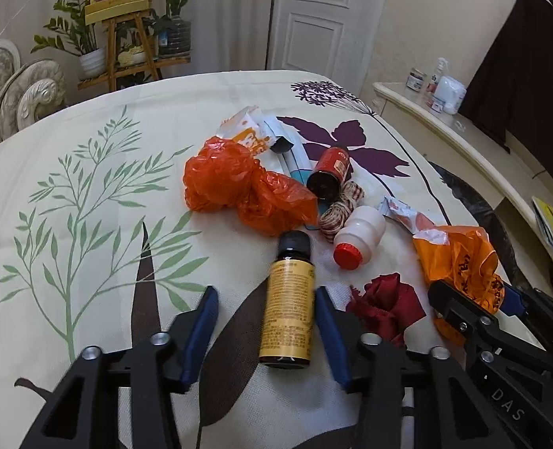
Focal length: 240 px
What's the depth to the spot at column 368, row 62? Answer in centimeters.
120.6

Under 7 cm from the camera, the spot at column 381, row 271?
No.

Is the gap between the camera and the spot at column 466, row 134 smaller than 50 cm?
No.

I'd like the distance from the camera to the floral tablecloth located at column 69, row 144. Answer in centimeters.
19.6

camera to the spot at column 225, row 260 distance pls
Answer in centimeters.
13.7

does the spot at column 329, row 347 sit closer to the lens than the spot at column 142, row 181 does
Yes.

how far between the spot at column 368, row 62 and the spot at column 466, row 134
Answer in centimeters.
88.0

